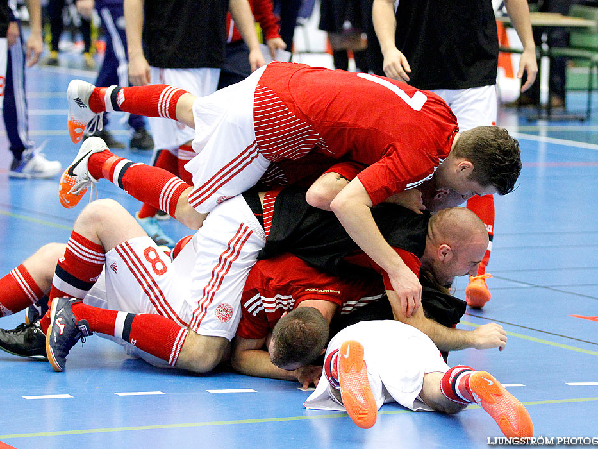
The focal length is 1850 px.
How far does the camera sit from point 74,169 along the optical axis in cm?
795

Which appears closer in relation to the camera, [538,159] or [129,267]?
[129,267]

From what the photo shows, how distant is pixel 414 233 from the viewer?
6254 millimetres

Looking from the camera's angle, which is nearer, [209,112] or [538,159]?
[209,112]

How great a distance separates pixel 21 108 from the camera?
45.0ft

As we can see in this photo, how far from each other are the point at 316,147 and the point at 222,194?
1.30 feet

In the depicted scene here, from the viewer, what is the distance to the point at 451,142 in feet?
21.0

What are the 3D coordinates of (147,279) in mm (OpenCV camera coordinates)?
(-542, 196, 6634)

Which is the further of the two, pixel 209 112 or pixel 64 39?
pixel 64 39

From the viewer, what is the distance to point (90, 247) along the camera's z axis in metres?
6.62

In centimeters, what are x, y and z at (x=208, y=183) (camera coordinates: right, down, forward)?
(-34, -15, 687)

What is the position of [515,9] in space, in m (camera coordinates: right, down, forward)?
(1.07, -1.06, 9.15)

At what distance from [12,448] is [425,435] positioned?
1190 millimetres

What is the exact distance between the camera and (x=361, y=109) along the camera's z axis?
247 inches

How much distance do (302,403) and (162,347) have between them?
0.66 metres

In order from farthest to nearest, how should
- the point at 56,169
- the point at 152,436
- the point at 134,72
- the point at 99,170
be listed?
the point at 56,169
the point at 134,72
the point at 99,170
the point at 152,436

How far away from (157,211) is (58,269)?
5.17 metres

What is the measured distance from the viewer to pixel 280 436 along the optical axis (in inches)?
206

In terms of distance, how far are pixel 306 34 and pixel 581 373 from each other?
23.0 meters

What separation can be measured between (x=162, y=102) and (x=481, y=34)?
80.6 inches

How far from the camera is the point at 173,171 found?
1093cm

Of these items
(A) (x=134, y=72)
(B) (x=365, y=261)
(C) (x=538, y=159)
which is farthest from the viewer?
(C) (x=538, y=159)

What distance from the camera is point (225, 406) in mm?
5762
